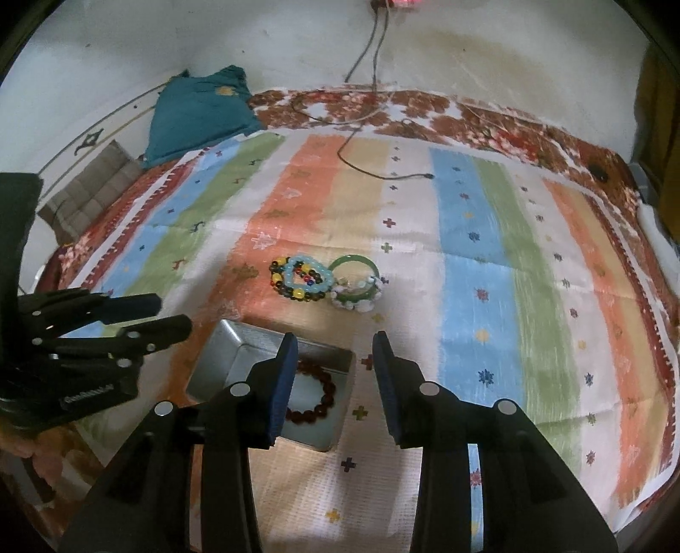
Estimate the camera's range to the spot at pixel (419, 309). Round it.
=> approximately 0.31 meters
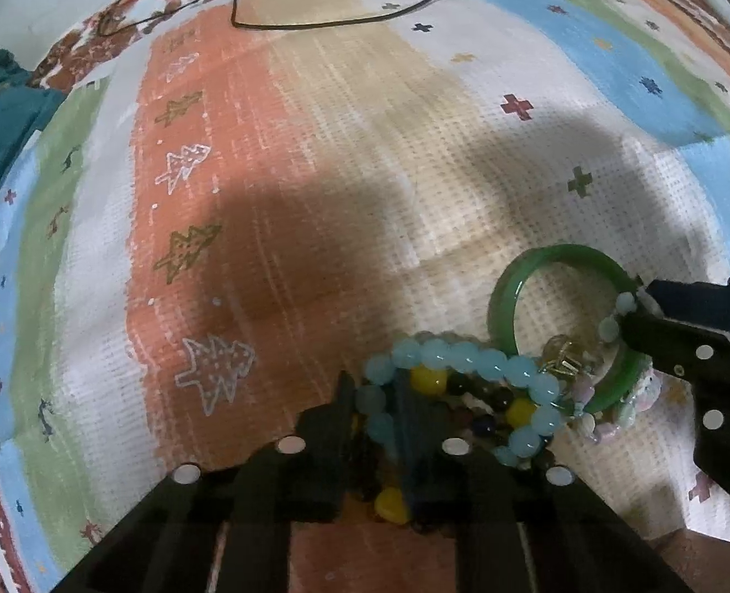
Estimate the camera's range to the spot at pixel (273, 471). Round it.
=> approximately 0.07 meters
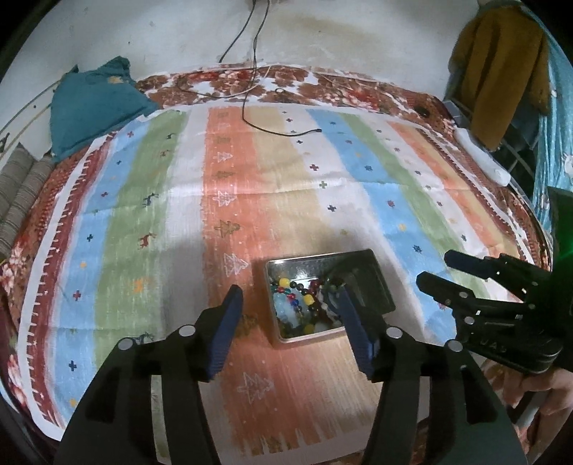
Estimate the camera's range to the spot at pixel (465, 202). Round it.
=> approximately 0.52 meters
